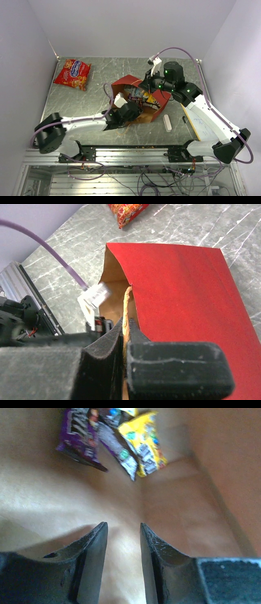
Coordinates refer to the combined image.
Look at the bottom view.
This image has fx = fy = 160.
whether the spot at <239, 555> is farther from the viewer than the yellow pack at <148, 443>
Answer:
No
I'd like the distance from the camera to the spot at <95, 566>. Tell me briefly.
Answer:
10.0 cm, roughly.
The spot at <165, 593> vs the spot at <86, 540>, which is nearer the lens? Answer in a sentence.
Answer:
The nearer one is the spot at <165, 593>.
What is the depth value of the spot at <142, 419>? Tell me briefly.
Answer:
Close to 25.5 cm.
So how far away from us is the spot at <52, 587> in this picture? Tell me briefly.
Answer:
Depth: 5.2 cm.
